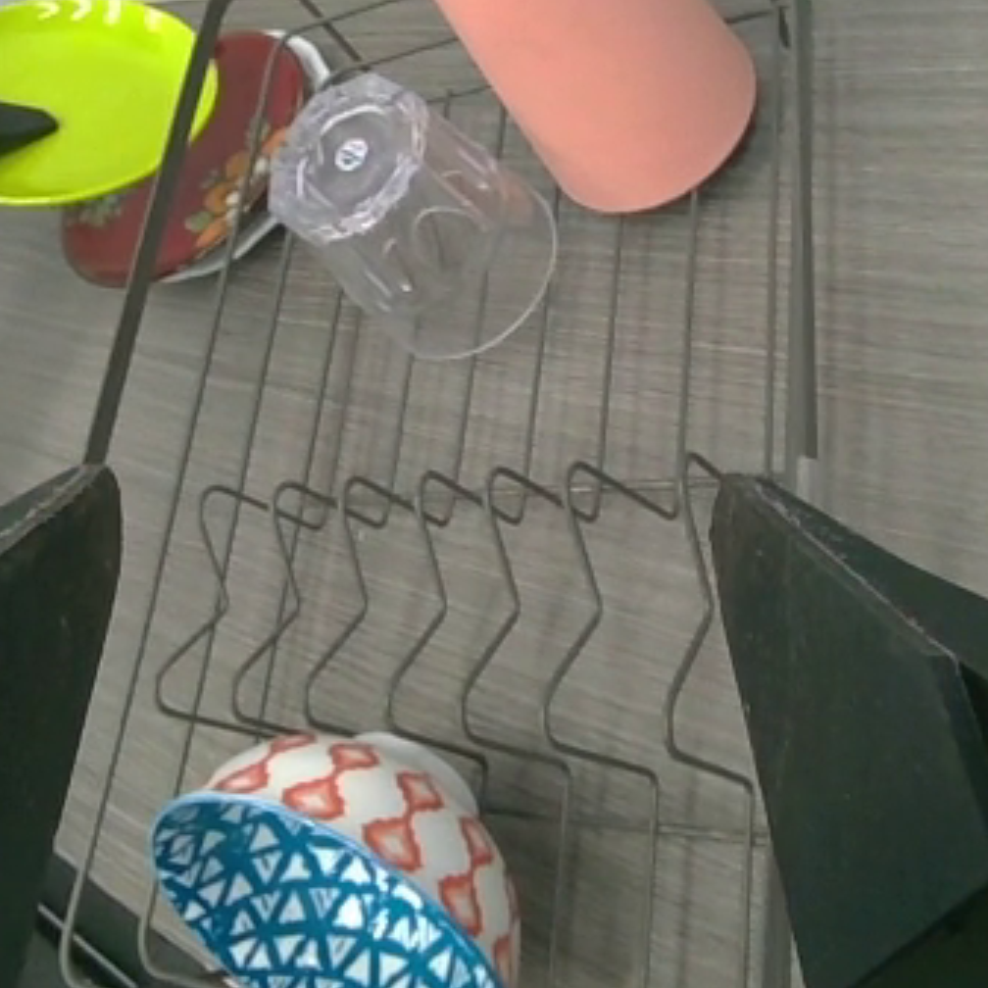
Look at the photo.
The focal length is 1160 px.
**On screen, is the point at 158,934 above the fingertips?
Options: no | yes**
no

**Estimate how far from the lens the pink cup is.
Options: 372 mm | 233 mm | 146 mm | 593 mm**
372 mm

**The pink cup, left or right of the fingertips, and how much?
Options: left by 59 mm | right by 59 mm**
right by 59 mm

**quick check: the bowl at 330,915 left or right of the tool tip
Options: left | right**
left

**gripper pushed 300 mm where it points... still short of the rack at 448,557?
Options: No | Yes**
No

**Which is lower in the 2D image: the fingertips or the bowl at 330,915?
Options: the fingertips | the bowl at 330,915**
the bowl at 330,915

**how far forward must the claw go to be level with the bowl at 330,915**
13 mm

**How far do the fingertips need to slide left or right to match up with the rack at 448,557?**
right by 9 mm

